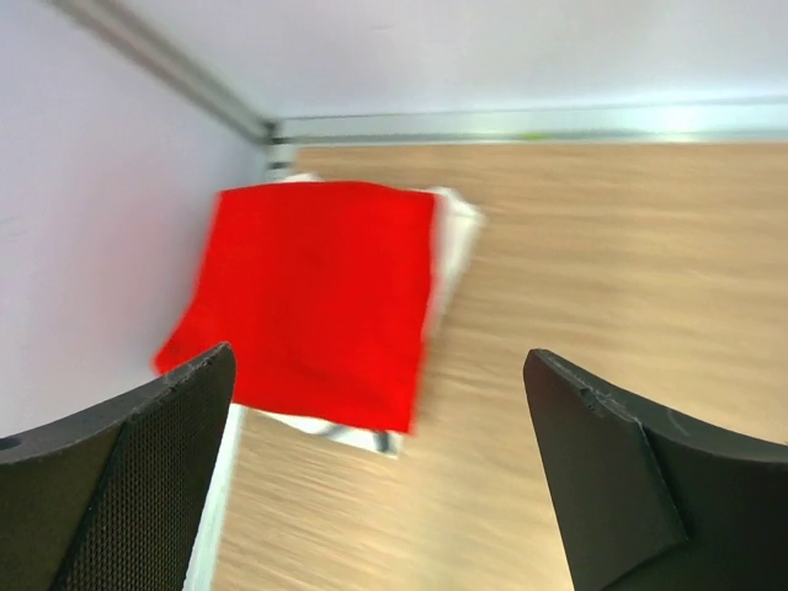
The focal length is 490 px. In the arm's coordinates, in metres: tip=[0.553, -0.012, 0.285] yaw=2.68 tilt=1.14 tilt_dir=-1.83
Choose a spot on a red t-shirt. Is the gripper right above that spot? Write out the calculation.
Red t-shirt: pixel (314, 297)
Spot straight below the gripper: (518, 388)
Offset right in the image: about -0.165 m
Offset up in the image: about 0.080 m
Image right, in the arm's axes = (cos(yaw), sin(yaw)) = (cos(2.68), sin(2.68)) = (-0.895, 0.445)
Image up, in the arm's axes = (-sin(yaw), cos(yaw)) = (-0.445, -0.895)
Move = offset right * image right + offset up * image up = -0.165 * (-0.895, 0.445) + 0.080 * (-0.445, -0.895) = (0.112, -0.145) m
Goal = tip + move = (0.553, -0.012) + (0.112, -0.145) = (0.665, -0.157) m
Distance to move = sqrt(0.112^2 + (-0.145)^2) = 0.183 m
Lined up (within 0.02 m)? 0.183 >= 0.02, so no
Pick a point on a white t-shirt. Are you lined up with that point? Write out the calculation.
White t-shirt: pixel (454, 235)
Spot straight below the gripper: (518, 388)
Offset right in the image: about -0.045 m
Offset up in the image: about 0.132 m
Image right, in the arm's axes = (cos(yaw), sin(yaw)) = (cos(2.68), sin(2.68)) = (-0.895, 0.445)
Image up, in the arm's axes = (-sin(yaw), cos(yaw)) = (-0.445, -0.895)
Move = offset right * image right + offset up * image up = -0.045 * (-0.895, 0.445) + 0.132 * (-0.445, -0.895) = (-0.018, -0.138) m
Goal = tip + move = (0.553, -0.012) + (-0.018, -0.138) = (0.535, -0.150) m
Distance to move = sqrt((-0.018)^2 + (-0.138)^2) = 0.139 m
Lined up (within 0.02 m)? 0.139 >= 0.02, so no
